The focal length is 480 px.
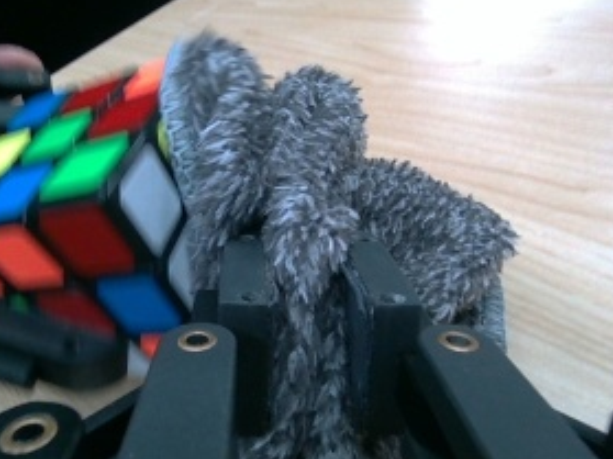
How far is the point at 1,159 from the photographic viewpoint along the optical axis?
0.335ft

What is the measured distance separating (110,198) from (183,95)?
0.091 ft

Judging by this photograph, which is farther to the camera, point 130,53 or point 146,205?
point 130,53

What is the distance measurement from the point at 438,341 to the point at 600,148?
21.5 centimetres

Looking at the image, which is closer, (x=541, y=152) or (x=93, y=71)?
(x=541, y=152)

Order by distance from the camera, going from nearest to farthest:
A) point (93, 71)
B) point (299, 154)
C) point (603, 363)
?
point (299, 154) < point (603, 363) < point (93, 71)

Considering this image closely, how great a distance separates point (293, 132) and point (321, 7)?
371 mm

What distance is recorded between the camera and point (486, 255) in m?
0.13

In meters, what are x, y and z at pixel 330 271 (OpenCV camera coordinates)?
(0.004, 0.008, 0.088)

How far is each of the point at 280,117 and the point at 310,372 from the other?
0.06 meters

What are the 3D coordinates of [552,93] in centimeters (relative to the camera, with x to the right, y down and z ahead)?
(13.6, -7.6, 28.1)

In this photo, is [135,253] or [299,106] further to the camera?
[299,106]

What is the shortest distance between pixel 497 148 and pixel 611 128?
53mm

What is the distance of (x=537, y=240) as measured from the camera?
211 millimetres

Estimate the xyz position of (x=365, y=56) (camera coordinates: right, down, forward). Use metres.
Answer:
(0.042, -0.126, 0.355)

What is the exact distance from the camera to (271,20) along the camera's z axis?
0.44 meters

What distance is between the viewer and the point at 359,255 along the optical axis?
0.295 feet

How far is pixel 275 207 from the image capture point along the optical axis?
92 mm

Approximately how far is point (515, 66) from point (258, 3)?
0.28m

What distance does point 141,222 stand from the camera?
0.276 ft

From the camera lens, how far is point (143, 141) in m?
0.09

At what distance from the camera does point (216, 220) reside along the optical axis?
0.09 meters

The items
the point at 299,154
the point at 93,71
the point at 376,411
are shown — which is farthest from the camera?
the point at 93,71
